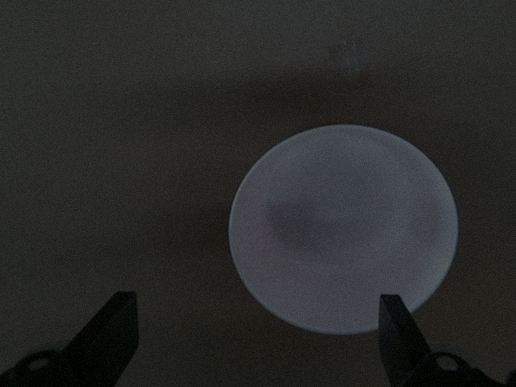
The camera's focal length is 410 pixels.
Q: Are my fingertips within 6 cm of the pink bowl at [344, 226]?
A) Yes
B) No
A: B
